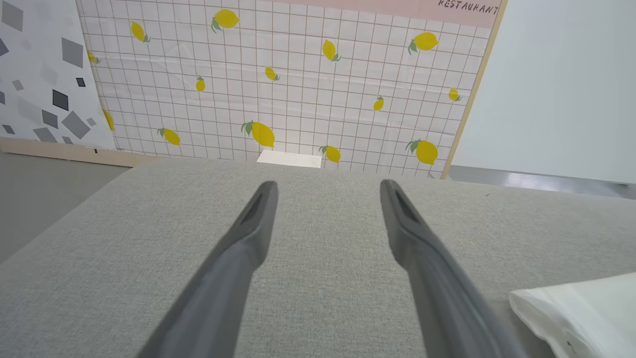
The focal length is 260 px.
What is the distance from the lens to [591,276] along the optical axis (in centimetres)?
26.6

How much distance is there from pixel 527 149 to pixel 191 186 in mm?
1249

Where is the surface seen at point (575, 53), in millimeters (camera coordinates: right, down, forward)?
(901, -437, 863)

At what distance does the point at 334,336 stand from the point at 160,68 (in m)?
0.902

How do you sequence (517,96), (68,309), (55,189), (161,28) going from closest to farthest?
(68,309)
(161,28)
(55,189)
(517,96)

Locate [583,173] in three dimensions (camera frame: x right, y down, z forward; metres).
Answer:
(1.151, -0.021, 1.100)

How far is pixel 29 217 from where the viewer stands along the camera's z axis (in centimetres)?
72.5

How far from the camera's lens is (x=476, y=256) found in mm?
275

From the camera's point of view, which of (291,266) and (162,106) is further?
(162,106)

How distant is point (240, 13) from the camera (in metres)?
0.707

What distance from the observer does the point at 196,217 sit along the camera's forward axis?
0.984 ft

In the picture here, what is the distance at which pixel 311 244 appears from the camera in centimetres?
27.4

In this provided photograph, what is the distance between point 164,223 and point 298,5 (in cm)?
66.7

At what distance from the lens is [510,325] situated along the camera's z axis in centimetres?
21.0

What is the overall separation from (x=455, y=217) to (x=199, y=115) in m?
0.823

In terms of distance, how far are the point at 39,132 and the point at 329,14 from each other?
1.114 m

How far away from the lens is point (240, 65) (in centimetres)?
77.9

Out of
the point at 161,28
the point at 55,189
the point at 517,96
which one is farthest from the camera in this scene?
the point at 517,96

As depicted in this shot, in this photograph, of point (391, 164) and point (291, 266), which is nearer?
point (291, 266)

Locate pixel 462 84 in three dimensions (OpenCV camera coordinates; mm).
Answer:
(431, -282, 771)

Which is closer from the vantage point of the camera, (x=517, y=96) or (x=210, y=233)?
(x=210, y=233)

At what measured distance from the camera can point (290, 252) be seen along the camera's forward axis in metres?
0.263

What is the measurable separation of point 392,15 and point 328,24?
0.174 meters
